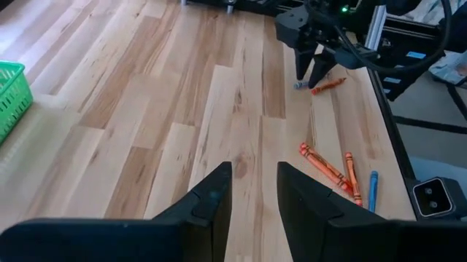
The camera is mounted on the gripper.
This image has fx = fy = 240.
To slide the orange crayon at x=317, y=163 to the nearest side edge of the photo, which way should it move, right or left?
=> right
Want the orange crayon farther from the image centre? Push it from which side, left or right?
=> left
